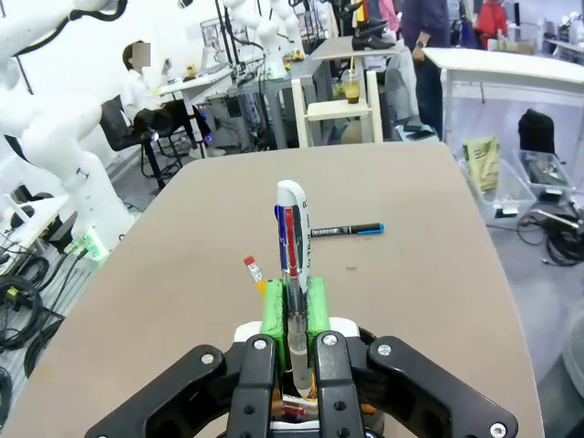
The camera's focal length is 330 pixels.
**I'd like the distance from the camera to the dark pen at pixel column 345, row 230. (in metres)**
Roughly 0.44 meters.

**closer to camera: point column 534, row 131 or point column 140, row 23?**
Point column 534, row 131.

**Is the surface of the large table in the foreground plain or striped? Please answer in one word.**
Plain

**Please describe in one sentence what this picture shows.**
A black gripper with green fingertips holds a white multicolour pen upright above a tan table on which a dark marker lies, with white robot arms, people and furniture in the background.

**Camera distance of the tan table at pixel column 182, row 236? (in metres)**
Roughly 0.51 meters.

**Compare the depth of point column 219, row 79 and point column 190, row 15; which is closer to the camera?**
Point column 219, row 79.

